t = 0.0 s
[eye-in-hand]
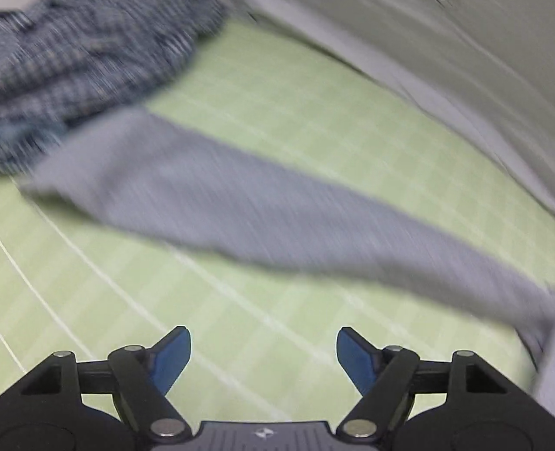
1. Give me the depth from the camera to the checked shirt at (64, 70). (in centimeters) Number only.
26.2
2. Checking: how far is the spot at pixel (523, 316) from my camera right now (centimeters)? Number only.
21.8
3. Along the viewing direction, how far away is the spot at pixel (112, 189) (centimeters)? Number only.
22.7
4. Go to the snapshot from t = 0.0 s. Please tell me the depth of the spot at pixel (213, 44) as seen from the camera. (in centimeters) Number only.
38.9
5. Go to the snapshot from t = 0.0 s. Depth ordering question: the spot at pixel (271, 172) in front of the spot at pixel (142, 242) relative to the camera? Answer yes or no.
No
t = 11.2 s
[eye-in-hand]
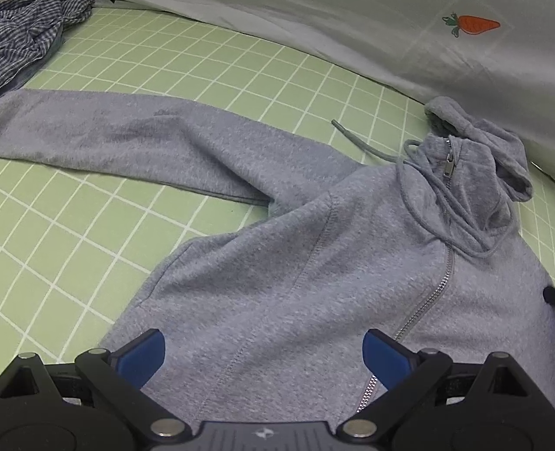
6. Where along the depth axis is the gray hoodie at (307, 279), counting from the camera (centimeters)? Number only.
21.7
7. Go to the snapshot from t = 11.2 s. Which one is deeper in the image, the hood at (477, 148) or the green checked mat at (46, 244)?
hood
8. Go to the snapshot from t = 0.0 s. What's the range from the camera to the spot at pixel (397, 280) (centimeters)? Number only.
22.2
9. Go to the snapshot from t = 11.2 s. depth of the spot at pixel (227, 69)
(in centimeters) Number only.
36.9
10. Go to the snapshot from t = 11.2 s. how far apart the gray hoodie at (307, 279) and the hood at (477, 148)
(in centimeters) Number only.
21.7
